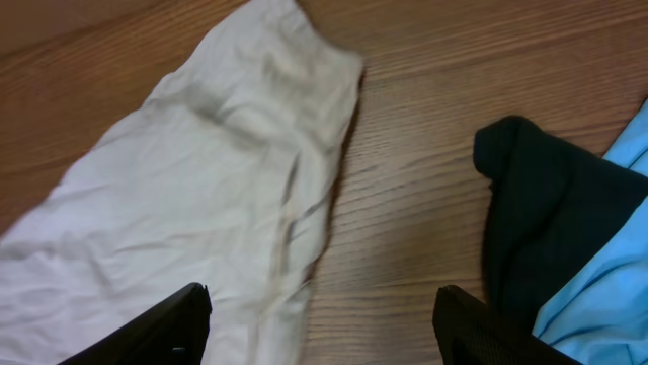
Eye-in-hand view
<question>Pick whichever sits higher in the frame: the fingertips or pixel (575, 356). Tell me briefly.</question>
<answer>In the frame, the fingertips appear higher than pixel (575, 356).</answer>
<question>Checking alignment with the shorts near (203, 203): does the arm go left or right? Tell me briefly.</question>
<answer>Pretty sure it's left.</answer>
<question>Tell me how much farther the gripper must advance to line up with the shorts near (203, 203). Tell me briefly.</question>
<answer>Around 24.4 centimetres forward.</answer>
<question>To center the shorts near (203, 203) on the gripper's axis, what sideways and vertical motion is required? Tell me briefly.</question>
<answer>Shift 13.1 centimetres left and 10.0 centimetres down.</answer>
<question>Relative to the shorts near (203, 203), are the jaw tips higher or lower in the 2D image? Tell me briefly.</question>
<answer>In the 2D image, the jaw tips appear lower than the shorts near (203, 203).</answer>
